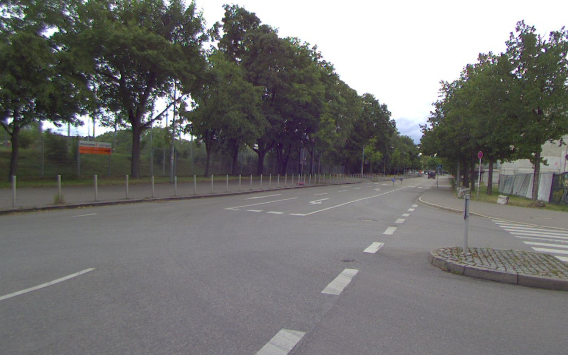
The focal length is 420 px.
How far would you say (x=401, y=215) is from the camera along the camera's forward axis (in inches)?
608

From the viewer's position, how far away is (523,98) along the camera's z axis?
77.4 feet

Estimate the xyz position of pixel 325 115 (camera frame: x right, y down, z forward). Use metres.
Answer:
(4.42, -6.30, 44.75)

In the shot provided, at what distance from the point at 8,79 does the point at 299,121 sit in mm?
35711

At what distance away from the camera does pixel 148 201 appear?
52.7 ft

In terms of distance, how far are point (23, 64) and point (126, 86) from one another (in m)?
6.09

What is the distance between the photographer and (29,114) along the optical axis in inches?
744

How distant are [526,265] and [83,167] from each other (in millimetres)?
26197

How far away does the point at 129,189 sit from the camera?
1999 centimetres

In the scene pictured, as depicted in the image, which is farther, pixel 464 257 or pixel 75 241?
pixel 75 241

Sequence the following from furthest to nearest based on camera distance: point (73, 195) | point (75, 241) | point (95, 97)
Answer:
point (95, 97)
point (73, 195)
point (75, 241)

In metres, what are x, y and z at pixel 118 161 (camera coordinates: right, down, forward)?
(-12.02, -1.10, 31.02)

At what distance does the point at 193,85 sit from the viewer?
103 ft

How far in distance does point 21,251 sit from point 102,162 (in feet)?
76.7

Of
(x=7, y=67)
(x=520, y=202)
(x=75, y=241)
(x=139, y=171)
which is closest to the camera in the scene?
(x=75, y=241)

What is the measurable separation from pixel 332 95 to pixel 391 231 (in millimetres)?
36521

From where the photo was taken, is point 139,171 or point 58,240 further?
point 139,171

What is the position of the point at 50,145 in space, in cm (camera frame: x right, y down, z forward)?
(-1413, -185, 2589)

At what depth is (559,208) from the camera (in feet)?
63.0

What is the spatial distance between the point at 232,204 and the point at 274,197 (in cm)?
443

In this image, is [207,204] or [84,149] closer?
[207,204]

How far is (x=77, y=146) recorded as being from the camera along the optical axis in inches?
988

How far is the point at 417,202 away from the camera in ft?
73.5
